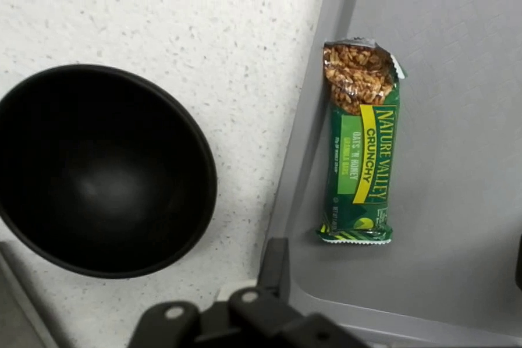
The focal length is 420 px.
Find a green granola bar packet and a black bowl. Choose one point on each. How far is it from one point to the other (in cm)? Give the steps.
Green granola bar packet: pixel (359, 66), depth ≈ 26.2 cm
Black bowl: pixel (99, 160), depth ≈ 27.9 cm
Gap in the image plane ≈ 17.9 cm
Depth gap = 27.9 - 26.2 = 1.7 cm
Straight-line distance = √(gap in the image plane² + depth gap²) = √(17.9² + 1.7²) = 18.0 cm
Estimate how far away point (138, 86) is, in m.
0.219
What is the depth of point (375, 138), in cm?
27.1
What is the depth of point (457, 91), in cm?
29.0
